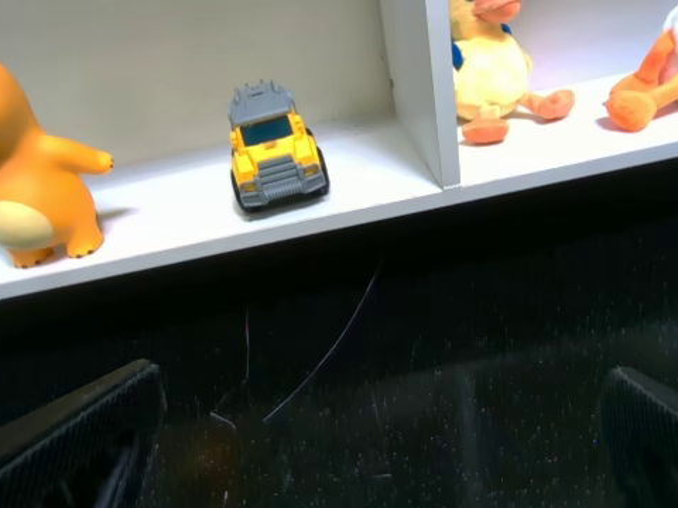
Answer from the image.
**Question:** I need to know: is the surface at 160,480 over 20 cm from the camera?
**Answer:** Yes

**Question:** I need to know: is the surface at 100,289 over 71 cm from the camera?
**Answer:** No

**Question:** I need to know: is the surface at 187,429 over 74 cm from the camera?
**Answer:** No

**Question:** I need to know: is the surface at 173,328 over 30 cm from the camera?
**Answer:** Yes

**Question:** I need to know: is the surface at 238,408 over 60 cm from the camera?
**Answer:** No

